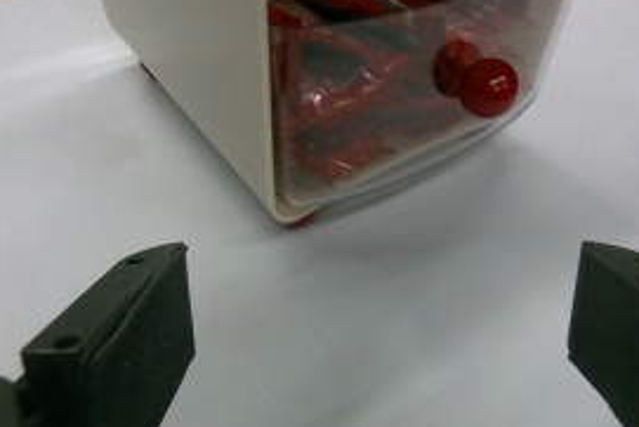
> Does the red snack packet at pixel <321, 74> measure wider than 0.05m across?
no
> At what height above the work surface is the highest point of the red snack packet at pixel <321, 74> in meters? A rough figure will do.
about 0.08m
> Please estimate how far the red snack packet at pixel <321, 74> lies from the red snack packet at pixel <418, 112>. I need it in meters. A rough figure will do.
about 0.04m
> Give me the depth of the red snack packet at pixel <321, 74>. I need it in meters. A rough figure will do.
about 0.14m
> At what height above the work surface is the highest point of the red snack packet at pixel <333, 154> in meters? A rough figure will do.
about 0.05m
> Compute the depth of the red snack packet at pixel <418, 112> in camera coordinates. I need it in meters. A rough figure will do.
about 0.17m
